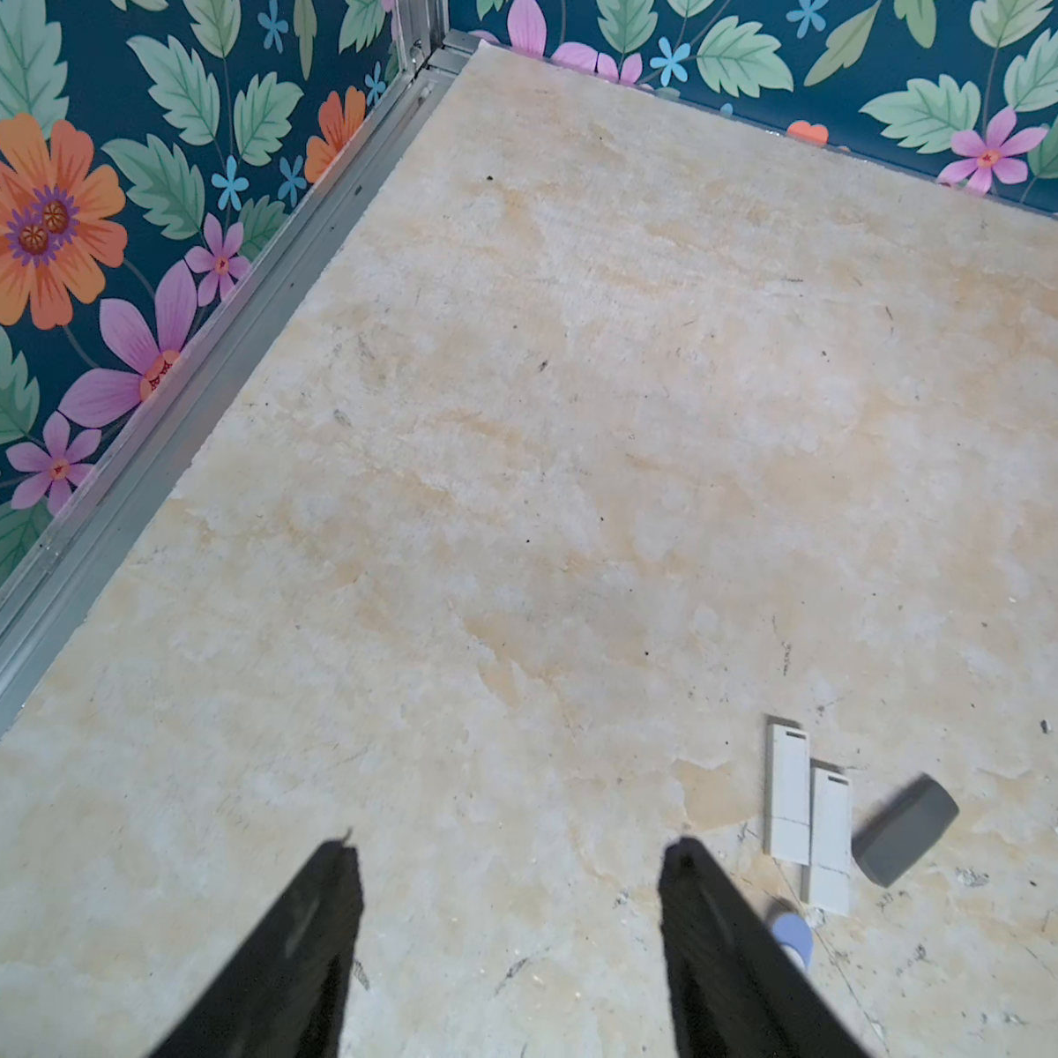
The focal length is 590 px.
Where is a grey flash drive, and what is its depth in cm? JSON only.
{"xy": [905, 828], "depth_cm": 27.0}
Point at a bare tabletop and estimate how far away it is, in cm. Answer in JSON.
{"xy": [615, 458], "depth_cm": 34.7}
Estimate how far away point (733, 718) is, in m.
0.292
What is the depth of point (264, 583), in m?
0.312
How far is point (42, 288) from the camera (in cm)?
31.4
